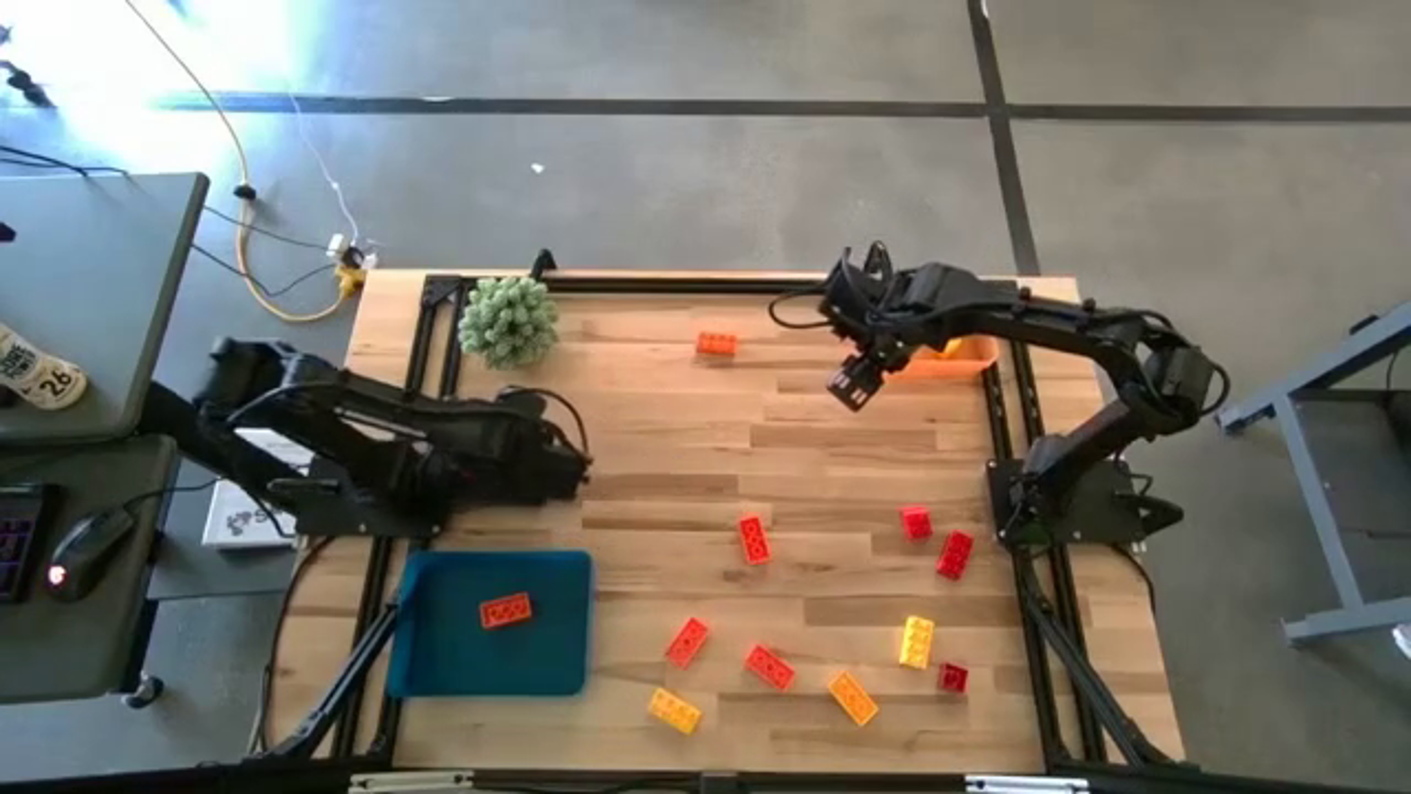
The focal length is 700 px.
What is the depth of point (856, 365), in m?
0.941
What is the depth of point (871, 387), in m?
0.910
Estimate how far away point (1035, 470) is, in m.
0.898
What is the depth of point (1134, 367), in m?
0.664
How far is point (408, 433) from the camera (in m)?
0.723
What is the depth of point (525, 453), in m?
0.797
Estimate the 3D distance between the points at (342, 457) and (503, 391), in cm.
19.8
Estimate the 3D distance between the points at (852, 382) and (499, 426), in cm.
44.3
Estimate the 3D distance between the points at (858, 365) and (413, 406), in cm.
55.4
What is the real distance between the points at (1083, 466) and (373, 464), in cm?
87.4
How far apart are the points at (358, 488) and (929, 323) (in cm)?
72.5
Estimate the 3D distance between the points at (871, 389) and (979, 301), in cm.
21.0
